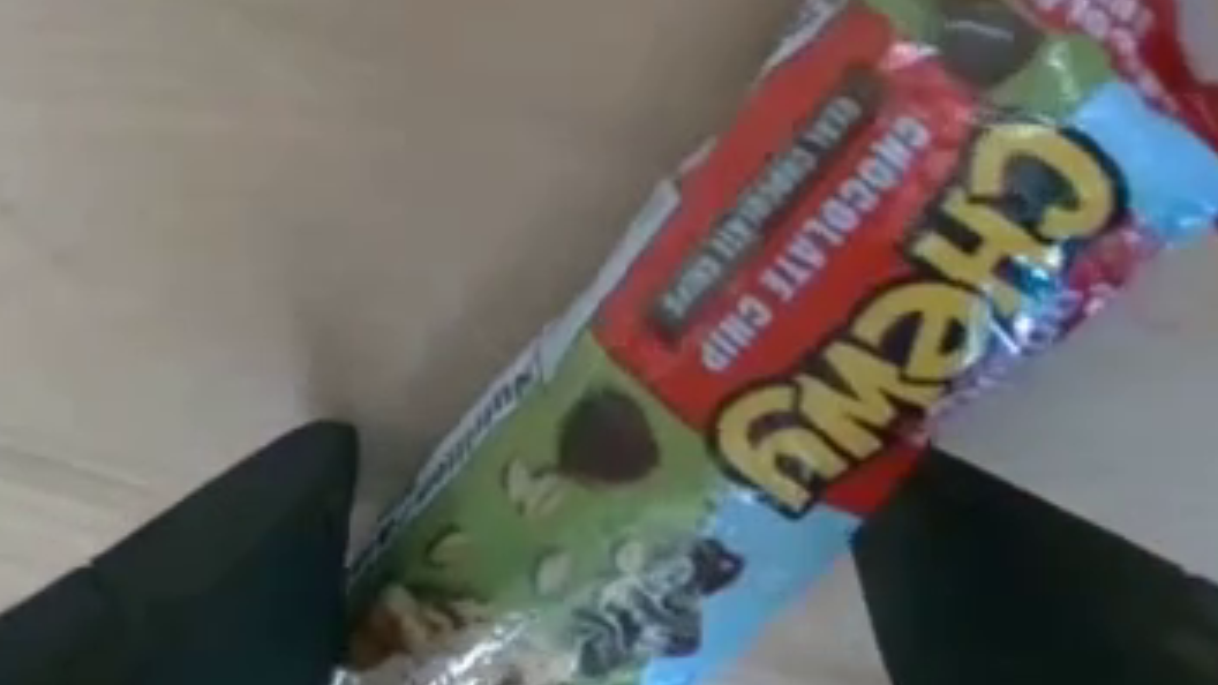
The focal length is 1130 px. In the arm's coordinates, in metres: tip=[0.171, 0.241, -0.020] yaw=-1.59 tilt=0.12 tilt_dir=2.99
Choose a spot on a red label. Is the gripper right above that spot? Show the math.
Red label: at (794, 396)
Where the gripper would land: (618, 465)
Offset right in the image ≈ 0.011 m
Offset up in the image ≈ 0.021 m
Image right, in the arm's axes = (cos(yaw), sin(yaw)) = (cos(-1.59), sin(-1.59)) = (-0.019, -1.000)
Image up, in the arm's axes = (-sin(yaw), cos(yaw)) = (1.000, -0.019)
Move = offset right × image right + offset up × image up = 0.011 × (-0.019, -1.000) + 0.021 × (1.000, -0.019) = (0.021, -0.011) m
New position = tip + move = (0.171, 0.241) + (0.021, -0.011) = (0.192, 0.230) m
Distance to move = √(0.021² + (-0.011)²) = 0.024 m
Lined up (within 0.02 m)? 0.024 ≥ 0.02, so no
